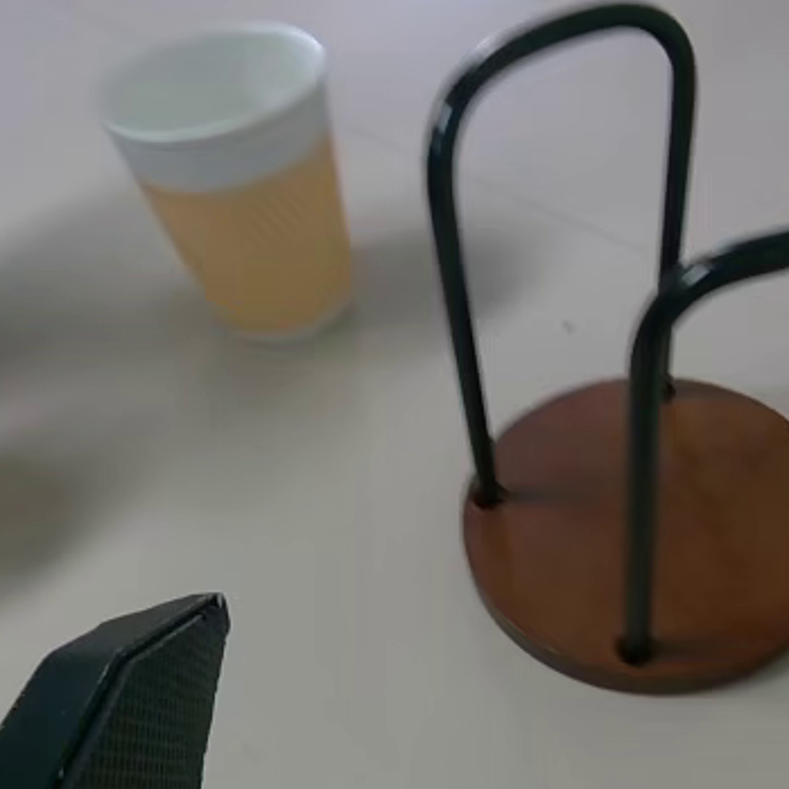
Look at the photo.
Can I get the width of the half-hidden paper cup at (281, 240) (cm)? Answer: Roughly 5.9 cm
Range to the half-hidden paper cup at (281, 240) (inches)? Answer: Roughly 11.3 in
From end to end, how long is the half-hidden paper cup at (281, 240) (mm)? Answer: Roughly 98 mm
